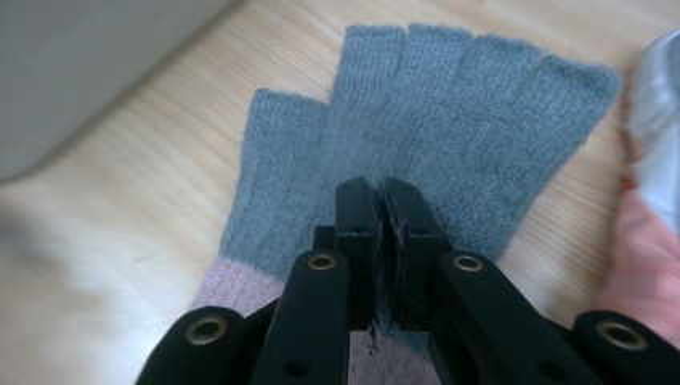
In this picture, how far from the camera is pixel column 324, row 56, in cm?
18.4 cm.
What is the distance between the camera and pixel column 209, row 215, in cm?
15.0 cm.
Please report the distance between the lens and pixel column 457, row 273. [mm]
66 mm.
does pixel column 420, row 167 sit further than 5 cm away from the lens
Yes.
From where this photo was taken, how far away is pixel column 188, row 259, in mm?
143 mm.
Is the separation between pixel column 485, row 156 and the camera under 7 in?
Yes.
